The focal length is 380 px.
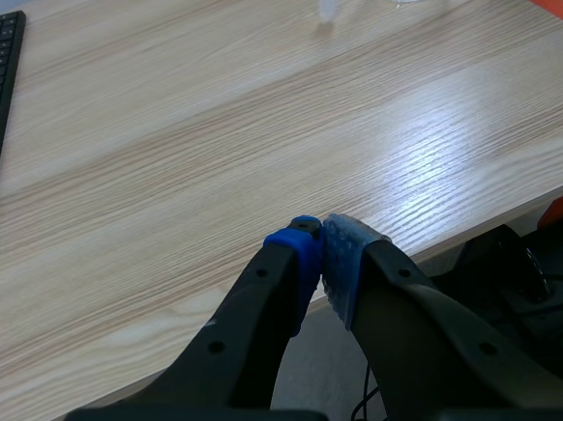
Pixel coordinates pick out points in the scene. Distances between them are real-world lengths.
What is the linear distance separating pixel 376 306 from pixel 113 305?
209 mm

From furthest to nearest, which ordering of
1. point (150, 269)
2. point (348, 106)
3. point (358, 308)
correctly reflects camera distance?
point (348, 106) > point (150, 269) > point (358, 308)

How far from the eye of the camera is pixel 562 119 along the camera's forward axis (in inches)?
9.89

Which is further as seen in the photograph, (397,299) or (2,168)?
(2,168)

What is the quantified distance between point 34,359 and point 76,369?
33mm

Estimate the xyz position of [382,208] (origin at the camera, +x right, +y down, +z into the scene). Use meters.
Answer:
(0.066, -0.002, 0.245)

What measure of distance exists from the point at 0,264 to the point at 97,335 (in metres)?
0.116

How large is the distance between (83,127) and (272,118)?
0.186 m

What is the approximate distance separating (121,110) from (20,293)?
18.4 centimetres

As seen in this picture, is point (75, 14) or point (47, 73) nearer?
point (47, 73)

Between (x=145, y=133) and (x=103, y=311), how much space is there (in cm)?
16.2

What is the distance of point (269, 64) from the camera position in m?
0.356

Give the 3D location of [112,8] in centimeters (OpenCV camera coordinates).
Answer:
(-21.7, -26.1, 49.4)

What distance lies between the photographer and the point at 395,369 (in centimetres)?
8.5

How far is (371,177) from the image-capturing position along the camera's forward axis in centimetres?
26.0

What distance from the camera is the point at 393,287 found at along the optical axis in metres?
0.084

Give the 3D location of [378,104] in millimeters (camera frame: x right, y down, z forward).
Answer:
(76, -83, 296)

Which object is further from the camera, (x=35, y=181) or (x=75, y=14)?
(x=75, y=14)

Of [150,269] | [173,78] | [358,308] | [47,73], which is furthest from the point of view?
[47,73]

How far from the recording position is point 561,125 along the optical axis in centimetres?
24.9

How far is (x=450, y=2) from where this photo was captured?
348mm

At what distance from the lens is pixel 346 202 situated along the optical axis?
0.830ft

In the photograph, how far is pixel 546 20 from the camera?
0.307m
